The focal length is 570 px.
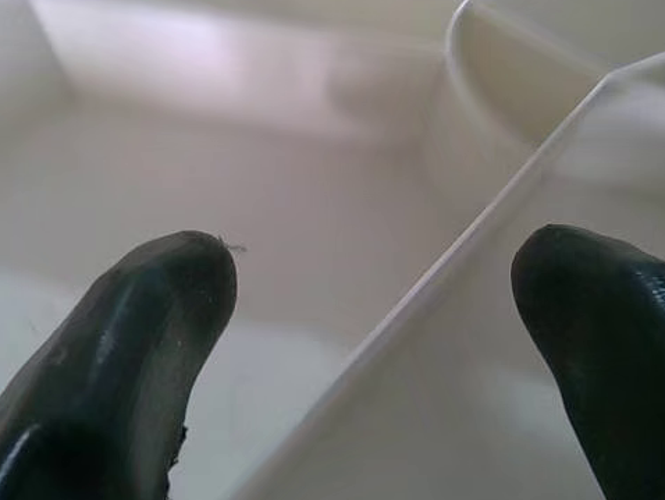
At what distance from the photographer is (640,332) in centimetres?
6.8

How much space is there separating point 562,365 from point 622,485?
0.064 feet

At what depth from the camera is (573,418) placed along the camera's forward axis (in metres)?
0.09

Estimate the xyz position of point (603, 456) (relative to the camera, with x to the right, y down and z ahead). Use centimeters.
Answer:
(3.6, 2.7, 7.6)

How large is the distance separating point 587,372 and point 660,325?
0.02 metres

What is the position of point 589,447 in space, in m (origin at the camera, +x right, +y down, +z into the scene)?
(0.036, 0.027, 0.080)

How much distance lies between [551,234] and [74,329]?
2.78 inches

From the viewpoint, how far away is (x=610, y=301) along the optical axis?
7.4 cm

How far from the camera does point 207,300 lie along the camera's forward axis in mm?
90

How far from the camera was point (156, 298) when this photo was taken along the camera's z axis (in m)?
0.07

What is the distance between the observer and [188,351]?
0.261 ft

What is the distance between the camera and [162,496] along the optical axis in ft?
0.24

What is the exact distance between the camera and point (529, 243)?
96mm

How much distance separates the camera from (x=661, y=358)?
0.213ft

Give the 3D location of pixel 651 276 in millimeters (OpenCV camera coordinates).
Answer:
(39, 3, 70)
